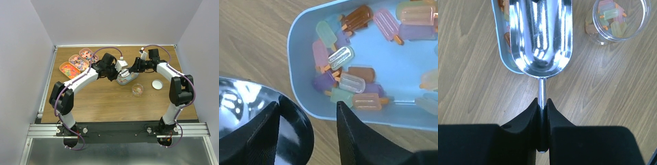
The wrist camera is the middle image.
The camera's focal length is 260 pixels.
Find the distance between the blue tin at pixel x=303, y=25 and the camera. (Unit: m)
Its depth is about 0.252 m.
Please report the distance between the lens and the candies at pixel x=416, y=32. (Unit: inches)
Around 8.0 in.
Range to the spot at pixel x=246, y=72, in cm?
It's roughly 39.2 cm from the lens.
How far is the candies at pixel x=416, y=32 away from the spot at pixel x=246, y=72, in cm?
Close to 27.4 cm.
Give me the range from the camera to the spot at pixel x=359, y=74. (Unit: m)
Roughly 0.247 m from the viewpoint.
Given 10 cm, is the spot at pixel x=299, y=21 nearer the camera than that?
No
